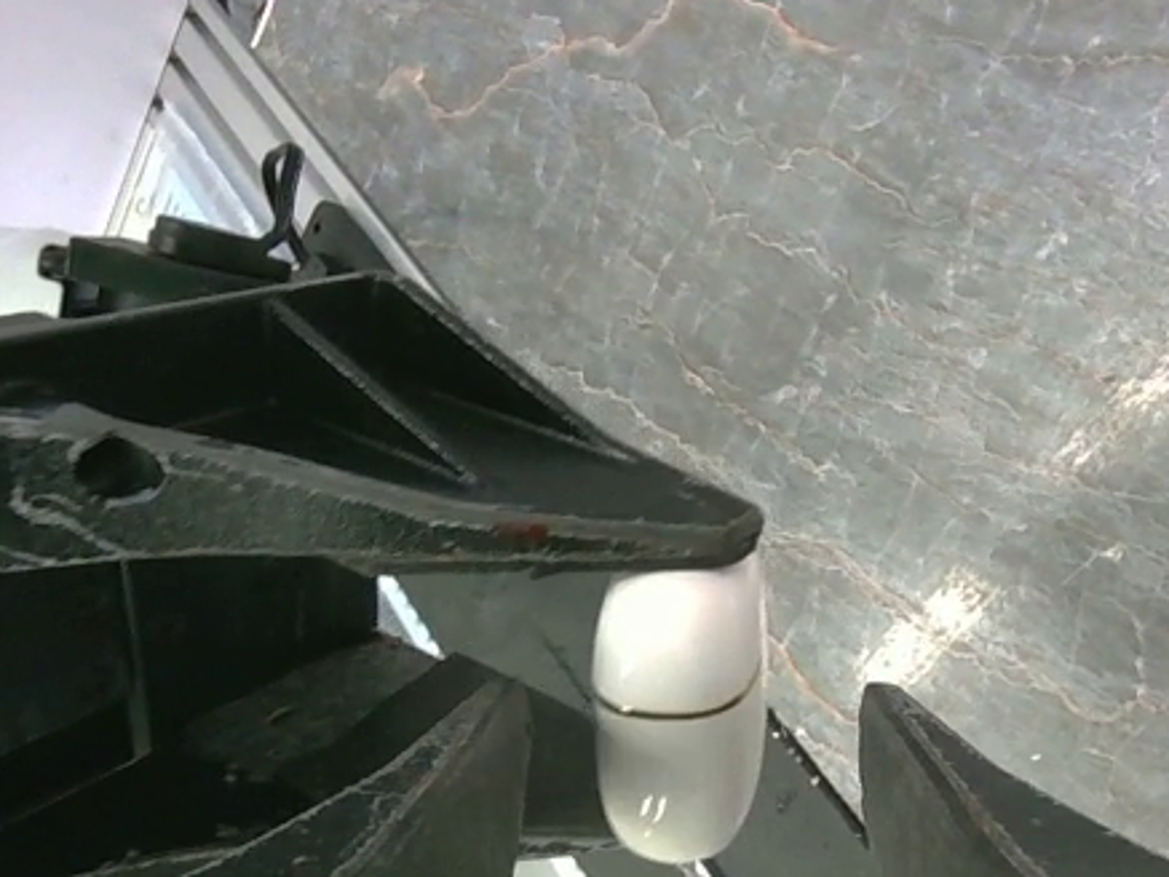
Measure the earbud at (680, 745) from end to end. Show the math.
True size ≈ 4.1 cm
Opposite edges: (676, 572), (683, 861)
Apparent size = √((683 − 676)² + (861 − 572)²) = 289 px
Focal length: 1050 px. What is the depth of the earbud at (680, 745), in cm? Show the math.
Distance = focal length × true size / apparent size = 1050 × 4.1 / 289 = 14.9 cm
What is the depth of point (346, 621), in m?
0.200
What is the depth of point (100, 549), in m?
0.125
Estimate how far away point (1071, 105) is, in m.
0.310
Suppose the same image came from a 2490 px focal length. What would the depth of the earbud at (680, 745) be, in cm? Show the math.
Distance = focal length × true size / apparent size = 2490 × 4.1 / 289 = 35.3 cm
